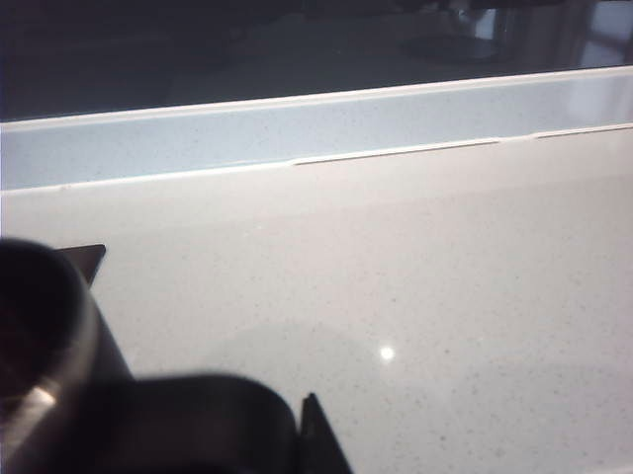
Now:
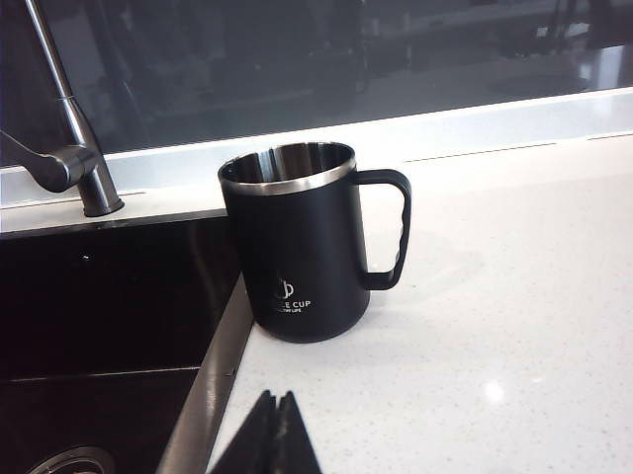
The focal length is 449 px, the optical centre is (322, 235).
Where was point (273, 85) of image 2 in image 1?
[85, 33]
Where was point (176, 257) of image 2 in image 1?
out of view
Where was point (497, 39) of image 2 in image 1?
out of view
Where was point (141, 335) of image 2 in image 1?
out of view
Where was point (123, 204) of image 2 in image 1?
out of view
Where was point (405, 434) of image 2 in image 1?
out of view
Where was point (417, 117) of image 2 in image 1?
[320, 97]
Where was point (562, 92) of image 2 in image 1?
[509, 71]
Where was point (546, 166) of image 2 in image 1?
[496, 181]
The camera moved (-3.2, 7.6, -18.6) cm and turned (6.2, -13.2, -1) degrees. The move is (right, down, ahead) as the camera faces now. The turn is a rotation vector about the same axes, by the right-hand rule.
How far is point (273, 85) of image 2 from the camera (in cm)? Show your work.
Match in image 1: (85, 33)
Lens distortion: small
Without the rotation = (85, 33) rotated by (-6.2, 13.2, 1) degrees = (214, 100)
Parallax in x = 214 - 273 = -59 px
Pixels from centre = 214 - 322 = -108 px
Depth = (focal length * move right - pixels from centre * move ahead) / parallax = (449 * (-3.2) - (-108) * (-18.6)) / (-59) = (-1436.8 - 2008.8) / (-59) = -3445.6 / (-59) = 58.4 cm
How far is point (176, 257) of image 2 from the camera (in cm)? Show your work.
Match in image 1: out of view, so can't triangulate
Depth: about 50.7 cm
